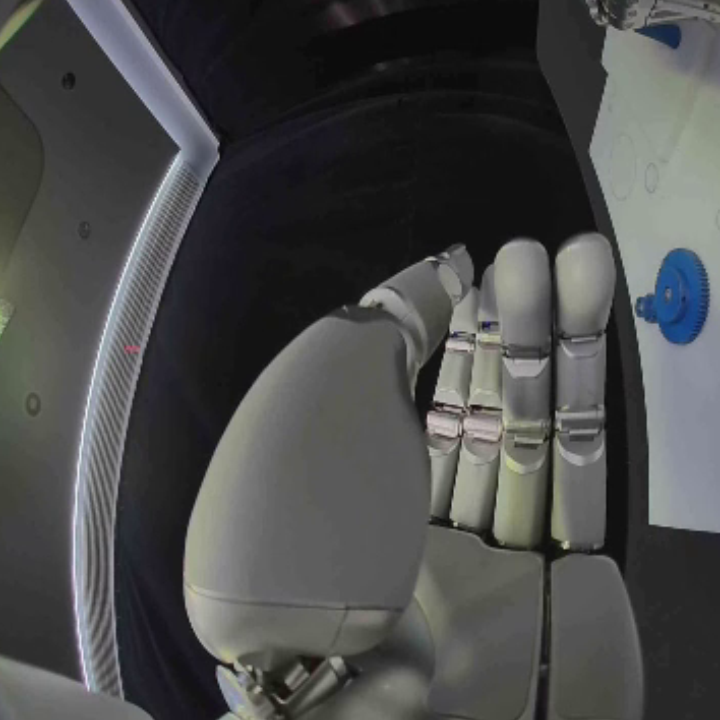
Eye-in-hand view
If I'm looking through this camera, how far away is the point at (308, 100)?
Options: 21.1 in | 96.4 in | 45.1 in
45.1 in
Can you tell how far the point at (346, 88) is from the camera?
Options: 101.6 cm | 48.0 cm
101.6 cm
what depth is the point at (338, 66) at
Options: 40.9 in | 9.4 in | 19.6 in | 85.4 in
40.9 in
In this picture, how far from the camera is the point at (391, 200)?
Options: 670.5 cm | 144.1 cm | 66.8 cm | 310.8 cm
66.8 cm
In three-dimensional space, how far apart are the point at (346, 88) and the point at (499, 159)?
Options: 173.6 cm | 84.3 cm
84.3 cm
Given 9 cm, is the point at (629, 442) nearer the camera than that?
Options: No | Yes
No
